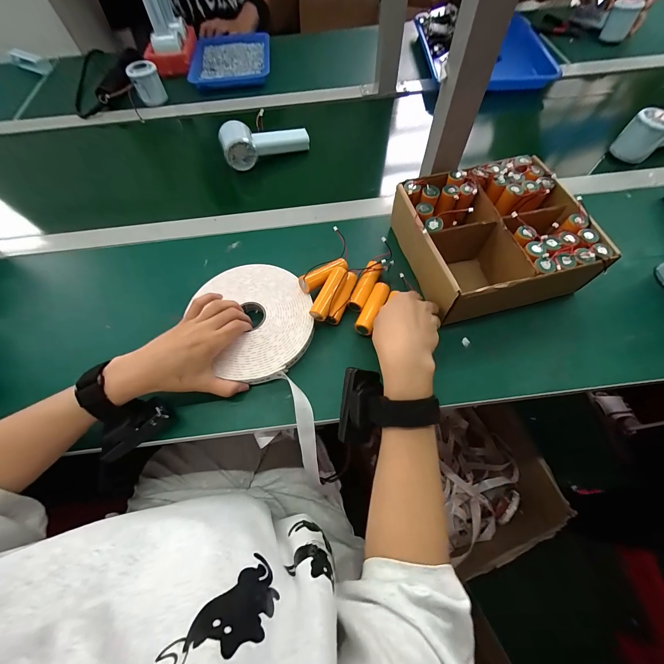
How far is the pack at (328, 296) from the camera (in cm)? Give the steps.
Opposite edges: (340, 266), (315, 319)
Actual size: about 7.4 cm
Size in the image = sqrt((340 - 315)^2 + (319 - 266)^2) = 59 px
Focal length: about 290 px
Depth = focal length * actual size / size in the image = 290 * 7.4 / 59 = 36.4 cm
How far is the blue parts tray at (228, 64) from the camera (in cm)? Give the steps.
Opposite edges: (190, 65), (270, 58)
Actual size: about 18.6 cm
Size in the image = sqrt((270 - 190)^2 + (65 - 58)^2) = 80 px
Depth = focal length * actual size / size in the image = 290 * 18.6 / 80 = 67.4 cm
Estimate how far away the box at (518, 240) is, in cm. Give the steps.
Opposite edges: (405, 259), (589, 213)
Actual size: about 24.9 cm
Size in the image = sqrt((589 - 405)^2 + (259 - 213)^2) = 190 px
Depth = focal length * actual size / size in the image = 290 * 24.9 / 190 = 38.0 cm
